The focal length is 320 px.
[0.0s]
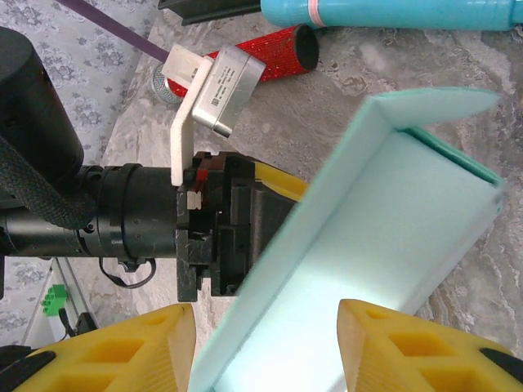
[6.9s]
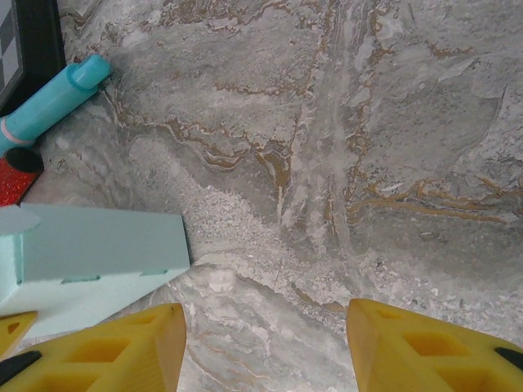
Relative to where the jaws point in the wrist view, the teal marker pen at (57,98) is 27 mm up.
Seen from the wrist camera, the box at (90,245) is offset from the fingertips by 98 mm left.
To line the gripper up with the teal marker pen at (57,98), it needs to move 202 mm left.
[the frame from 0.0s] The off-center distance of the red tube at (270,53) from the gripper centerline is 6 mm right.
